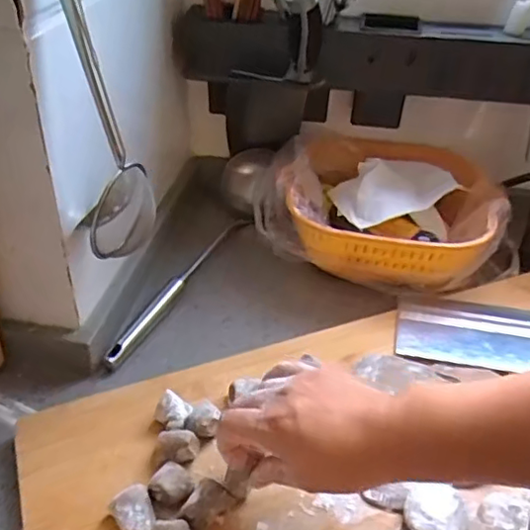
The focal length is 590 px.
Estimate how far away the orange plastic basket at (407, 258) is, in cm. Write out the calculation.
Edges: (286, 199), (507, 225)
Actual span ≈ 26.2 cm
Span in the image = √((507 − 286)² + (225 − 199)²) = 223 px
Distance from the camera = focal length × actual span / span in the image = 590 × 26.2 / 223 = 69.3 cm
